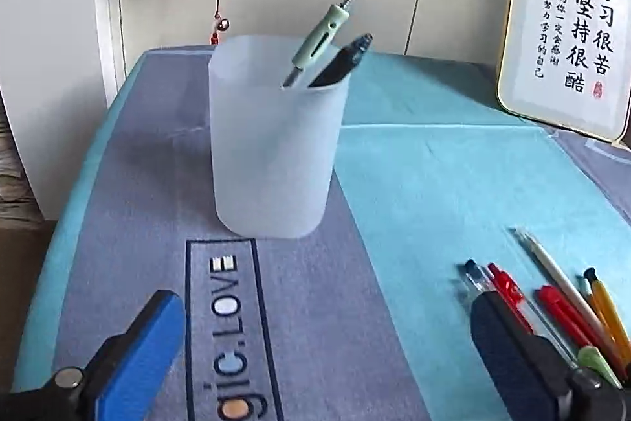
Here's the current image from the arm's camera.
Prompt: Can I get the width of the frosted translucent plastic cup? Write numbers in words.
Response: six centimetres

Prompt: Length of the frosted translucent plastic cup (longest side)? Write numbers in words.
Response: eleven centimetres

